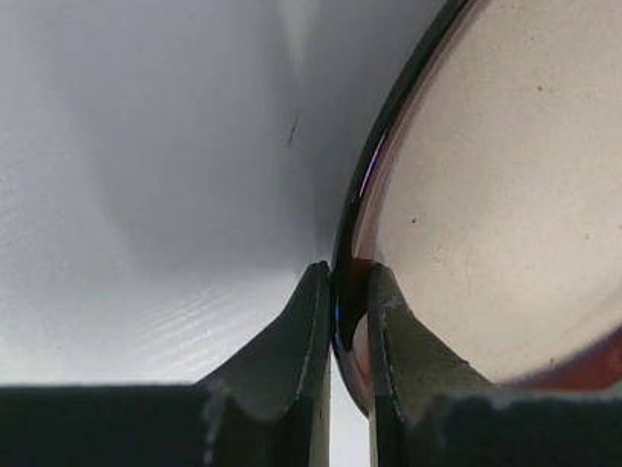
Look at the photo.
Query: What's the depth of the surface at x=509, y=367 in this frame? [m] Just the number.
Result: 0.215
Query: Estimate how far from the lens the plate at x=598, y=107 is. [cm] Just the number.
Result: 16.0
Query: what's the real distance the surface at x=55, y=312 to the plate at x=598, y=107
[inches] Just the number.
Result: 5.8
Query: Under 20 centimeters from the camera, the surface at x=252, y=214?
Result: yes
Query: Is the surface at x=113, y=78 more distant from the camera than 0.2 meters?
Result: no
